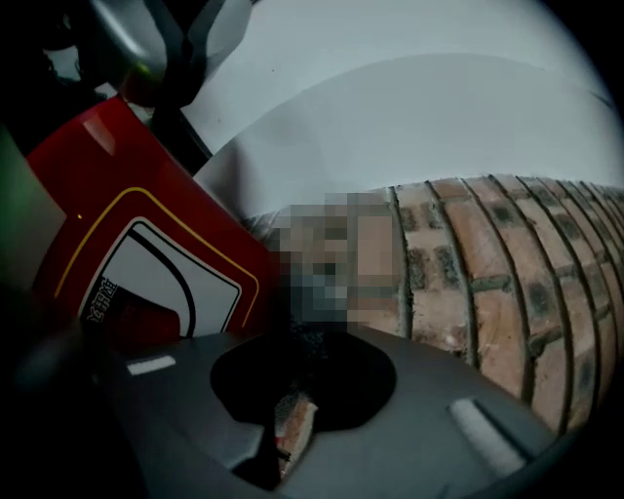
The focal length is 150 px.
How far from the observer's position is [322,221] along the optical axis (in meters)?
0.244

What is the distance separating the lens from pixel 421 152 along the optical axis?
16.9cm

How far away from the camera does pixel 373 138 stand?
0.180 m

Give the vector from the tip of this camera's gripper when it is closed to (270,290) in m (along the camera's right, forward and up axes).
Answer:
(-0.023, 0.002, 0.017)

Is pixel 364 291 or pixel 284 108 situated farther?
pixel 284 108

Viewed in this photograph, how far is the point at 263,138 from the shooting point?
0.215 meters

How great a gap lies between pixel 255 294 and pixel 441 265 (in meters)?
0.165

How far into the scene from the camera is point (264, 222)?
13.17 inches

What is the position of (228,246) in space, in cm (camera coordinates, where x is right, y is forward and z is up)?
(-4.2, 7.1, -0.1)

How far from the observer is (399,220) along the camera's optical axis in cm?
17.2

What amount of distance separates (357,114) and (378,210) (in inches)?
5.55

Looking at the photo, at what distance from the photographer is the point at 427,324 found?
0.095 meters

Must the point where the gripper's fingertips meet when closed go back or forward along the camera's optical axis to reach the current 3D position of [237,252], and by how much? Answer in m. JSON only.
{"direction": "back", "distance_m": 0.031}

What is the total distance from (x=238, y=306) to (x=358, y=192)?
0.821 feet

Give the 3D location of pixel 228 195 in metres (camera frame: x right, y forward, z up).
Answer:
(-0.208, 0.345, 0.127)

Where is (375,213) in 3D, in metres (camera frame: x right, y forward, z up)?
(0.095, 0.198, 0.044)

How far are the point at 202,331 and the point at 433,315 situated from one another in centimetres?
16.9

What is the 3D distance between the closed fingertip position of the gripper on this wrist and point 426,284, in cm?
11.8

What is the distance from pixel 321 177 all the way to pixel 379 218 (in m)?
0.129

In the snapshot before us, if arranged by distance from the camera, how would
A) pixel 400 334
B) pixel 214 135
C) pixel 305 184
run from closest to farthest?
pixel 400 334, pixel 305 184, pixel 214 135

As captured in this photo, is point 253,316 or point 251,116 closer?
point 253,316

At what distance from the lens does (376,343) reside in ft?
0.197

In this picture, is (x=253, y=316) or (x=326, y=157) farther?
(x=326, y=157)

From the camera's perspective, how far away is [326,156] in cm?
22.0

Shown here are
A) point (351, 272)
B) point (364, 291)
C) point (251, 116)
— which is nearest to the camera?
point (364, 291)

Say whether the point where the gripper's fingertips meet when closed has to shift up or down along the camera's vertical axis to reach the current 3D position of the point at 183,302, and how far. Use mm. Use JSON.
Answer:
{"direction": "up", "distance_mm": 28}

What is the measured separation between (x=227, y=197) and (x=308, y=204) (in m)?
0.224
